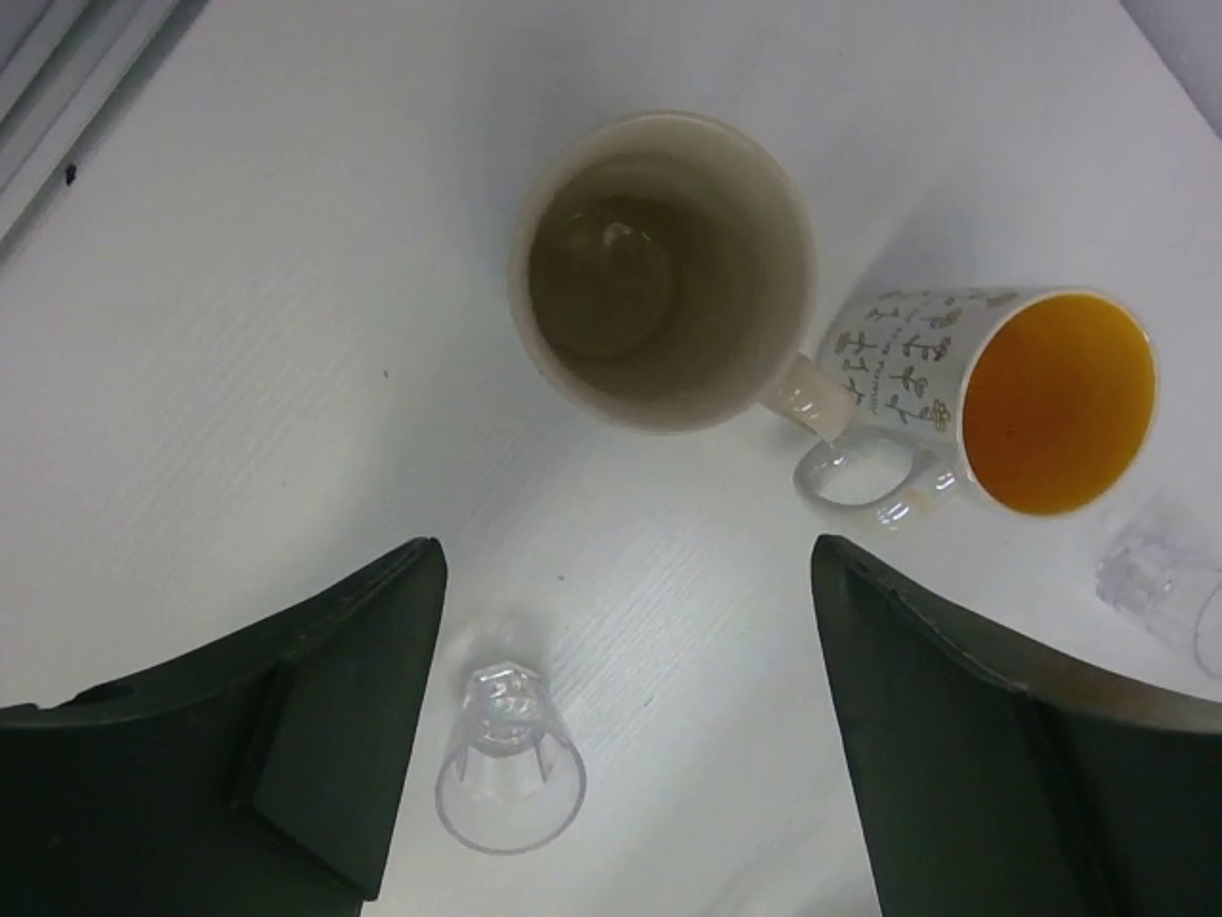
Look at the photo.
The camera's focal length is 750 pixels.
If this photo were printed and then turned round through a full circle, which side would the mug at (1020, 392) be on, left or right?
Right

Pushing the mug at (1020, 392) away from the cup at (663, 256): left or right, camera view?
Right

